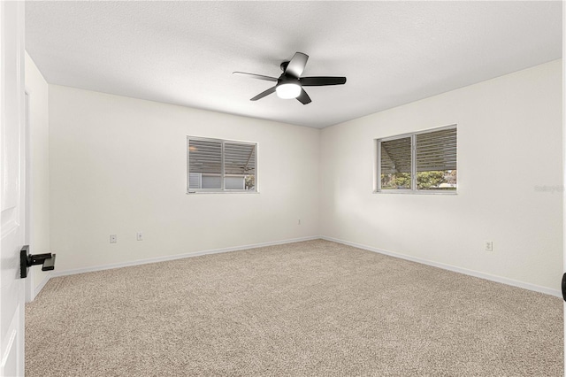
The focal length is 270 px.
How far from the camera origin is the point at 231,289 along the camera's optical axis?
3.08m

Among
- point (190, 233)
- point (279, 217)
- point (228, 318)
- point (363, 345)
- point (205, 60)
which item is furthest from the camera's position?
point (279, 217)

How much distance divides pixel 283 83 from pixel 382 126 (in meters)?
2.65

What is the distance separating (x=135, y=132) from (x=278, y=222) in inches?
119

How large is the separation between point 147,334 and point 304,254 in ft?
9.71

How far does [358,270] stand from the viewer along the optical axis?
3.80m

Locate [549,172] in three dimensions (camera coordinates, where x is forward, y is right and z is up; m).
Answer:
(2.96, 2.90, 0.18)

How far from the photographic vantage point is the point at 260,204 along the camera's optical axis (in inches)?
211

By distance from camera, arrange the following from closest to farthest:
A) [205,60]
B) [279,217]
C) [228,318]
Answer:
[228,318], [205,60], [279,217]

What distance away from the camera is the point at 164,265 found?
4.03 m

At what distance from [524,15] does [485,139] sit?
64.8 inches

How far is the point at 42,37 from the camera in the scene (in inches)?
96.9

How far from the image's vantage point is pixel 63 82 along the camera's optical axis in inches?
138

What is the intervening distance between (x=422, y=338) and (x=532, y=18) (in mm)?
2681

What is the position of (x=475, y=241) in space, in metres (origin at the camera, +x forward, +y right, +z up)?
(3.58, 2.53, -0.69)

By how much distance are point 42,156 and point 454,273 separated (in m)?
5.47

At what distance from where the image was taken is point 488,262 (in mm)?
3453

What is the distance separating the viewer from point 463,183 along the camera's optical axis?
3.70m

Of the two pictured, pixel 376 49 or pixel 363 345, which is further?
pixel 376 49

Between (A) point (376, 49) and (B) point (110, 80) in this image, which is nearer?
(A) point (376, 49)

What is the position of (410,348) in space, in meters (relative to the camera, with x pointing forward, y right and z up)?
(1.94, 0.91, -1.14)

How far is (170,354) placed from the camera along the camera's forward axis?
1880 millimetres

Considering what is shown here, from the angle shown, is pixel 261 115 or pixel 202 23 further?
pixel 261 115
